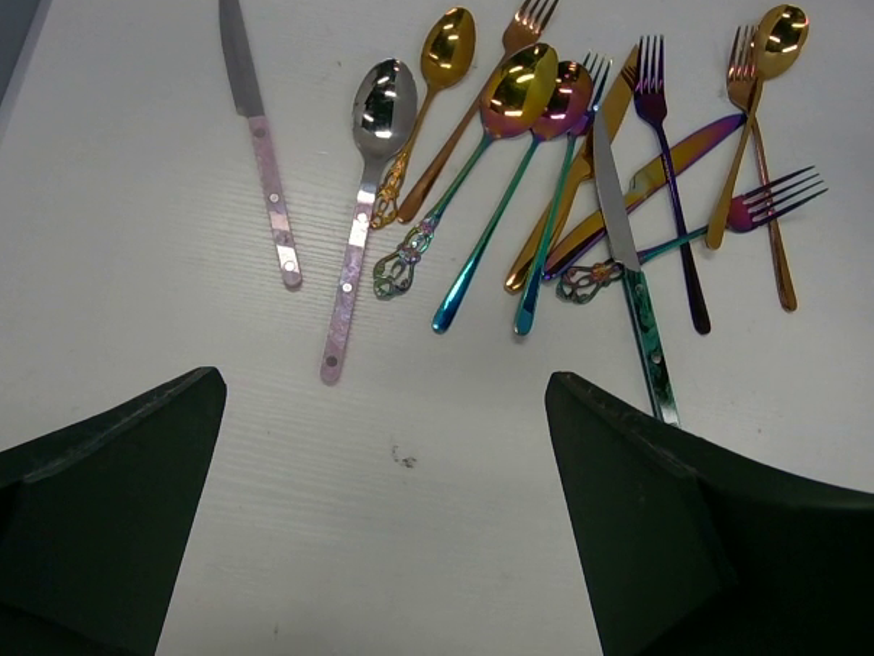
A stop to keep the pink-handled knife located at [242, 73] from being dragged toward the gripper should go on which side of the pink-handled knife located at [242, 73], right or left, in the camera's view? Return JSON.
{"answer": "right"}
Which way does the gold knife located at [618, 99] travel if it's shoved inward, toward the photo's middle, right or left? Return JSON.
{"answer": "left"}
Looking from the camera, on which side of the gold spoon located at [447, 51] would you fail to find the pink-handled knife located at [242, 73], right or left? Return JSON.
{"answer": "right"}
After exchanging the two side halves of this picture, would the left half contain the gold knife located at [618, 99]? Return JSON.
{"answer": "yes"}
